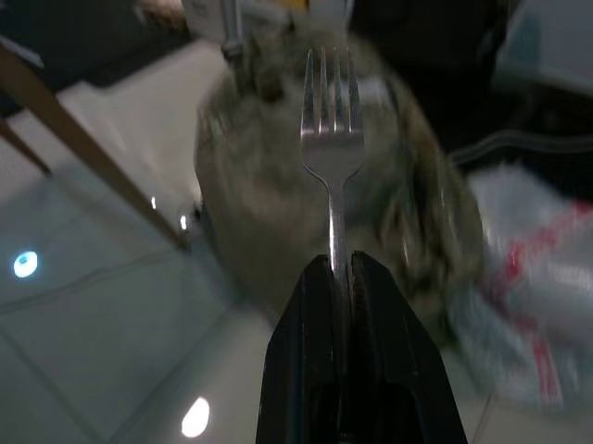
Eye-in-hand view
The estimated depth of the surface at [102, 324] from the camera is 0.914 m.
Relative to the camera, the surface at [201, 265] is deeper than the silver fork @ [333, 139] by 0.854 m.
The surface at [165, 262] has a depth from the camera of 1.007 m.
